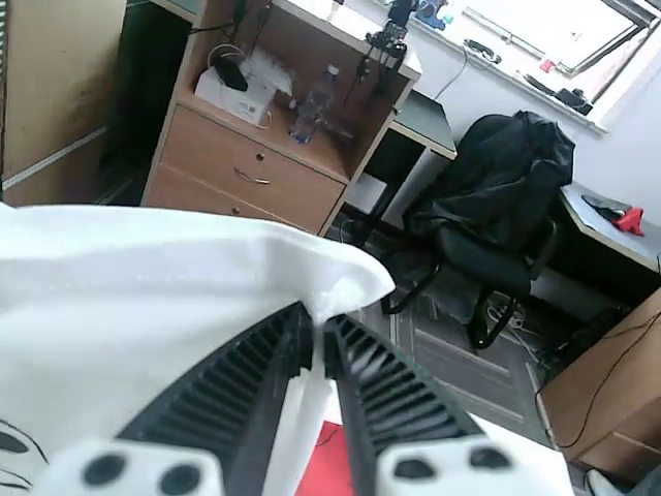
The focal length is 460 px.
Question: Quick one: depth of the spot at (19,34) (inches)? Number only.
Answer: 40.6

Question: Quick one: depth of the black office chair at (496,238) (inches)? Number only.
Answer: 77.1

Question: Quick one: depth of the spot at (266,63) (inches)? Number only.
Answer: 62.2

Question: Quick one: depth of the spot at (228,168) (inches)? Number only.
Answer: 57.9

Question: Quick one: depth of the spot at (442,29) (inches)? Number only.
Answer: 81.6

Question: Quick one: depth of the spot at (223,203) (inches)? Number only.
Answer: 60.3

